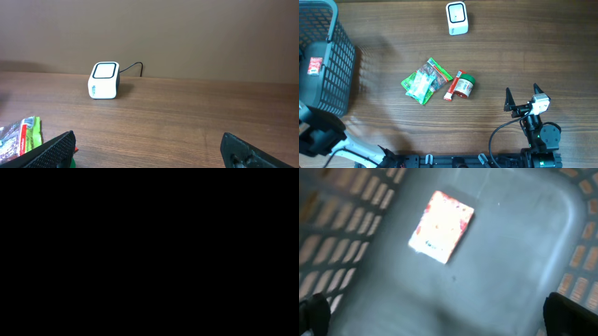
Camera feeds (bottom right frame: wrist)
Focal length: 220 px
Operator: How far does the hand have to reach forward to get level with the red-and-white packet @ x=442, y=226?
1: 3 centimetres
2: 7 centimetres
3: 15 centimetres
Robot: 3
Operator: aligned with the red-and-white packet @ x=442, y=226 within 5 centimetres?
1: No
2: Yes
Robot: 2
